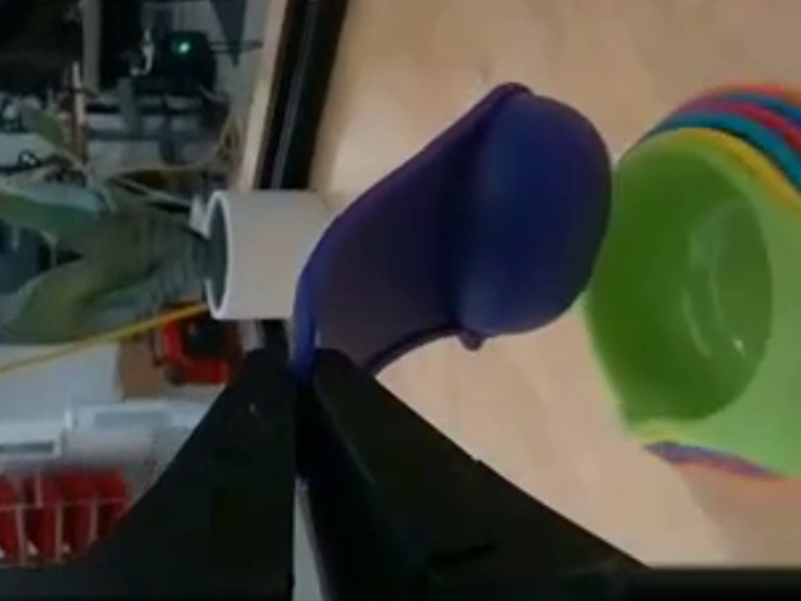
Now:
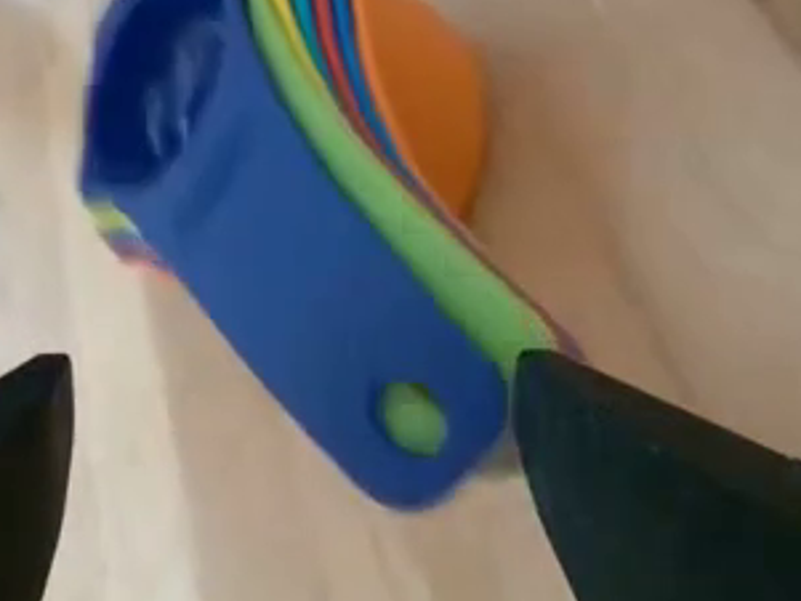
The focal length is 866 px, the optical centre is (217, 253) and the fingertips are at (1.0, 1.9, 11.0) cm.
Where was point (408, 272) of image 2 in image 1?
out of view
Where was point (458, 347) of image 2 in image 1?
out of view
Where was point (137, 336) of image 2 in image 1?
[693, 518]
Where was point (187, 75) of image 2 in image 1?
[709, 268]
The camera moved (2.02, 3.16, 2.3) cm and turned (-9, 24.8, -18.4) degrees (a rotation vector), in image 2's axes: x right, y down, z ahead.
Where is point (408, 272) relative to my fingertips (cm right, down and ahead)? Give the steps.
In image 1: out of view, so can't triangulate
Depth by eye ≈ 14.0 cm
Right of the camera = (x - centre x) * depth / focal length = (408 - 217) * 14.0 / 866 = 3.1 cm
Down from the camera = (y - centre y) * depth / focal length = (272 - 253) * 14.0 / 866 = 0.3 cm
From the fingertips = (right, down, depth) - fingertips = (3.1, 0.3, 14.0) - (1.0, 1.9, 11.0) = (2.1, -1.6, 3.0) cm
Would closing now pinch that exact spot? no
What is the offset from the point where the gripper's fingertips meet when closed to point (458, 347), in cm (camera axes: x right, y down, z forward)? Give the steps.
In image 1: out of view, so can't triangulate
Depth by eye ≈ 13.4 cm
Right of the camera = (x - centre x) * depth / focal length = (458 - 217) * 13.4 / 866 = 3.7 cm
Down from the camera = (y - centre y) * depth / focal length = (347 - 253) * 13.4 / 866 = 1.5 cm
From the fingertips = (right, down, depth) - fingertips = (3.7, 1.5, 13.4) - (1.0, 1.9, 11.0) = (2.7, -0.4, 2.4) cm
Would closing now pinch that exact spot? no
